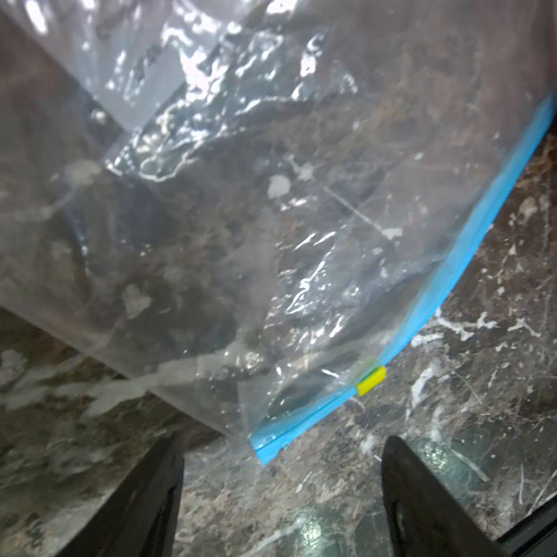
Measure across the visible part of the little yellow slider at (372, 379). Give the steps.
True span: about 1.5 cm
Edge pixels: (357, 393), (386, 369)
Apparent span = sqrt((386 - 357)^2 + (393 - 369)^2) = 38 px
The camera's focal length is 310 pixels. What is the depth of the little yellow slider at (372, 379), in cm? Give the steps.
Distance from the camera = focal length * true span / apparent span = 310 * 1.5 / 38 = 12.2 cm
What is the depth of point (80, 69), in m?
0.090
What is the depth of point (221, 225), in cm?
11.0
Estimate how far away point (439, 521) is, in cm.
6.4
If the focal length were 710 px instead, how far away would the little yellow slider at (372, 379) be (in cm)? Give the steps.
Distance from the camera = focal length * true span / apparent span = 710 * 1.5 / 38 = 28.0 cm
